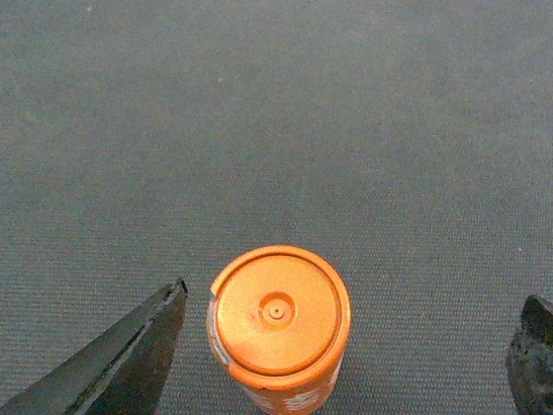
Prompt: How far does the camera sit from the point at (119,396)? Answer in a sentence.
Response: The range from the camera to the point at (119,396) is 7.5 centimetres.

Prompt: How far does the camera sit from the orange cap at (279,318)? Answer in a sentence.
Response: The range from the camera to the orange cap at (279,318) is 12.7 centimetres.

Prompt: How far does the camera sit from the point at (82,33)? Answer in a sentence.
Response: The range from the camera to the point at (82,33) is 39.6 centimetres.

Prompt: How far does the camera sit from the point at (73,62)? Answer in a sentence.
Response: The range from the camera to the point at (73,62) is 36.6 centimetres.

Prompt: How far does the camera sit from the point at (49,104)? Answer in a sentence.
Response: The range from the camera to the point at (49,104) is 33.1 centimetres.

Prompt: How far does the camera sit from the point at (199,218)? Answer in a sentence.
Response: The range from the camera to the point at (199,218) is 25.2 centimetres.

